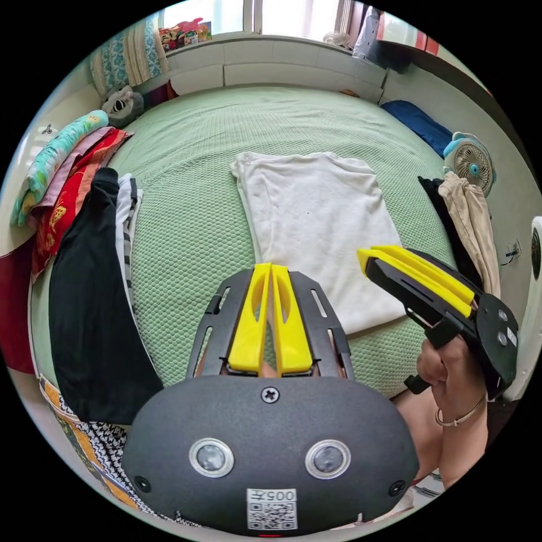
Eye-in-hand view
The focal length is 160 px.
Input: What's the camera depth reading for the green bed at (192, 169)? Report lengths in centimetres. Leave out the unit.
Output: 25.1
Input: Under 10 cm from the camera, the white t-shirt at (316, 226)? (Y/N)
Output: N
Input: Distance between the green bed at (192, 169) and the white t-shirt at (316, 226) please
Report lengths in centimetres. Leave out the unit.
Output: 26.5
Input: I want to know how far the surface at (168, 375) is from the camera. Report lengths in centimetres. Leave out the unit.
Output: 16.3
